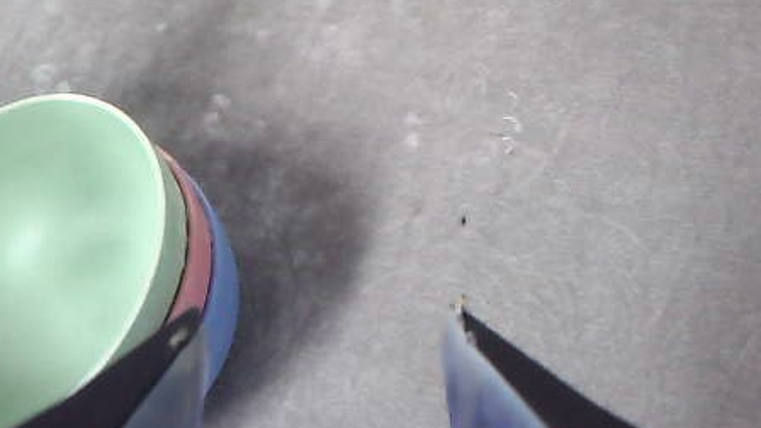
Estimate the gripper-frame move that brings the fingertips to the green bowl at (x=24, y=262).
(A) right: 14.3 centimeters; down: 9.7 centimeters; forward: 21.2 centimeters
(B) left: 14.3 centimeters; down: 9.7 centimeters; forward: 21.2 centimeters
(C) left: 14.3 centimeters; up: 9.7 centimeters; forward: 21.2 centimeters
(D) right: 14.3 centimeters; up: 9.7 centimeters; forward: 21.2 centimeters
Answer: B
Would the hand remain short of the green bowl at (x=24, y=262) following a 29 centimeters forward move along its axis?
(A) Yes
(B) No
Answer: B
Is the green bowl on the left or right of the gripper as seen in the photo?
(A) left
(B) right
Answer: A
